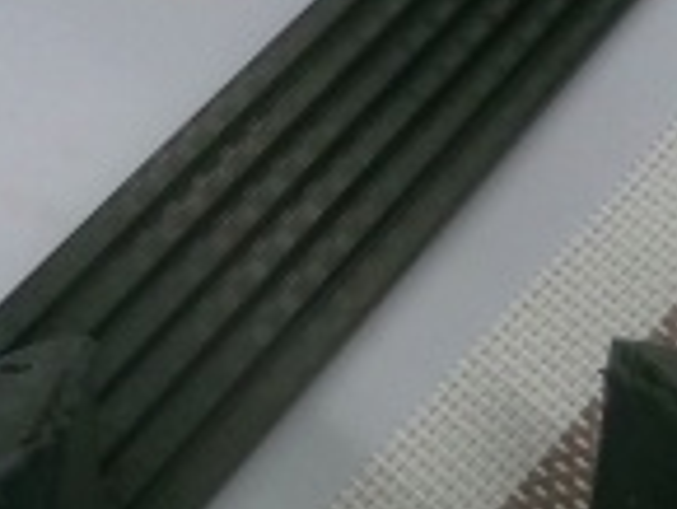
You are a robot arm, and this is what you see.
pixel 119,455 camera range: 11.2cm.
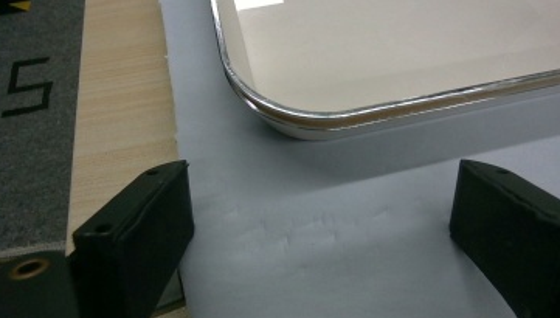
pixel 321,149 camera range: 11.4cm.
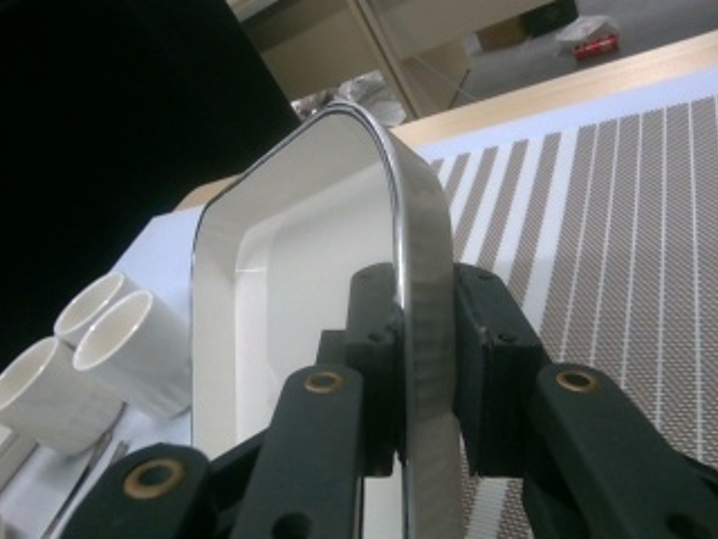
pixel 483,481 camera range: 19.3cm.
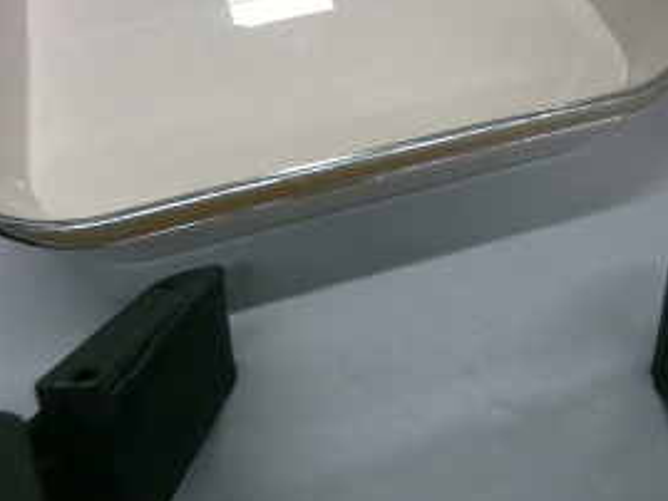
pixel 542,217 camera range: 12.7cm.
